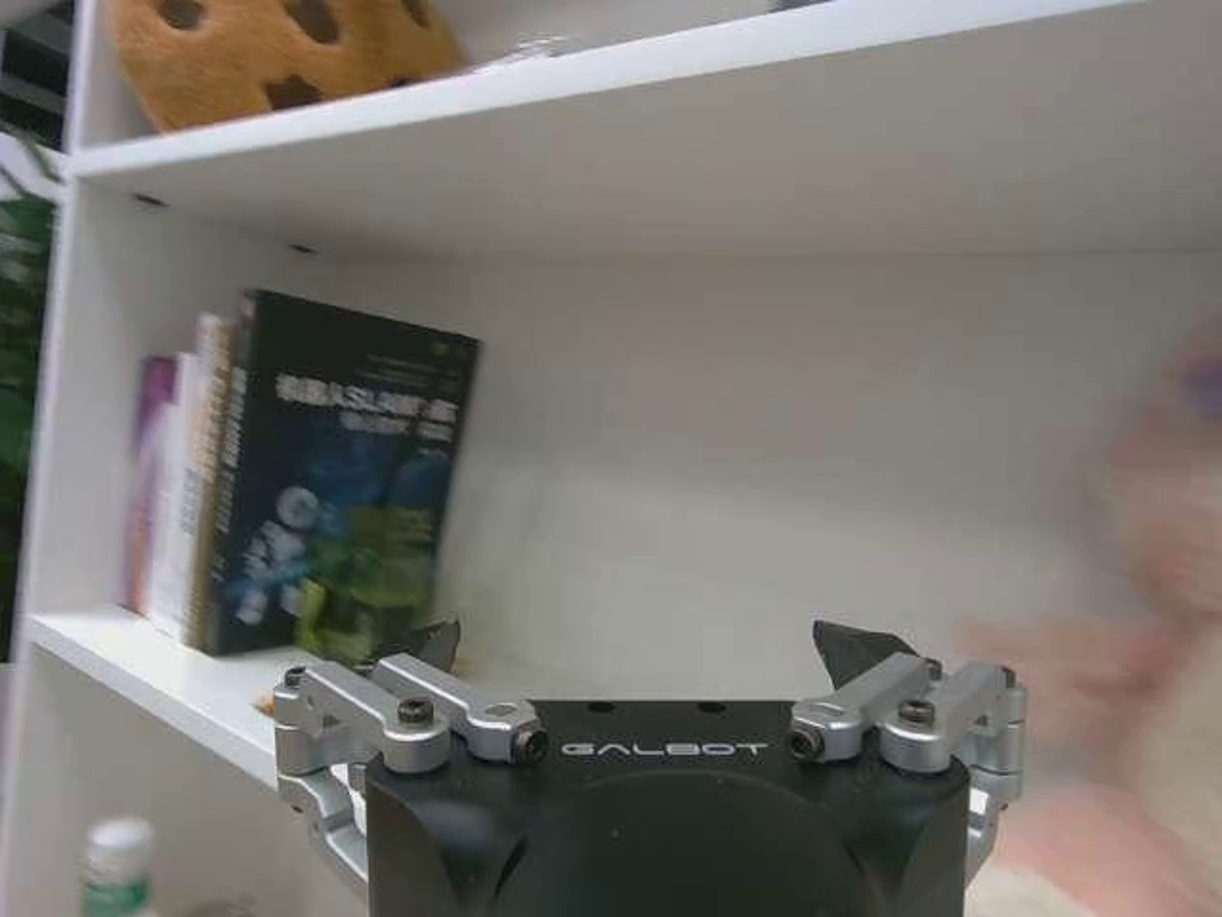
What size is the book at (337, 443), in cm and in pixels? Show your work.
Real size: about 25.2 cm
Edge pixels: (299, 643), (362, 315)
Apparent size = sqrt((362 - 299)^2 + (643 - 315)^2) = 334 px
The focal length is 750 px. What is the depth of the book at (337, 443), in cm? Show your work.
Distance from the camera = focal length * real size / apparent size = 750 * 25.2 / 334 = 56.6 cm
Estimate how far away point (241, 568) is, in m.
0.53
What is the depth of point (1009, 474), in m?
0.43
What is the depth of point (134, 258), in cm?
58.8
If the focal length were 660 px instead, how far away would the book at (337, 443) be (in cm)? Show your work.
Distance from the camera = focal length * real size / apparent size = 660 * 25.2 / 334 = 49.8 cm
